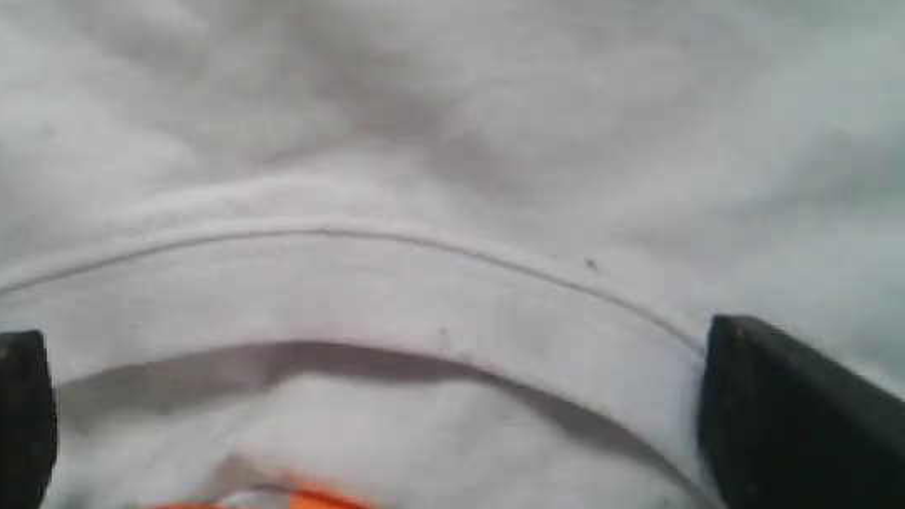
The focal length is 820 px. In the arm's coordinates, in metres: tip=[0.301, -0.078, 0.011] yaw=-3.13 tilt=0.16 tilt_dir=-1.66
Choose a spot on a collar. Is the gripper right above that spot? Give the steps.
Collar: at (338, 285)
Spot straight below the gripper: (375, 340)
Gap right in the picture ≈ -0.007 m
Gap up in the picture ≈ 0.009 m
Picture right, in the arm's axes = (cos(yaw), sin(yaw)) = (cos(-3.13), sin(-3.13)) = (-1.000, -0.012)
Picture up, in the arm's axes = (-sin(yaw), cos(yaw)) = (0.012, -1.000)
Move = gap right × picture right + gap up × picture up = -0.007 × (-1.000, -0.012) + 0.009 × (0.012, -1.000) = (0.007, -0.009) m
Goal = tip + move = (0.301, -0.078) + (0.007, -0.009) = (0.308, -0.087) m
Length of the move = √(0.007² + (-0.009)²) = 0.011 m
Lined up (within 0.02 m)? 0.011 < 0.02, so yes
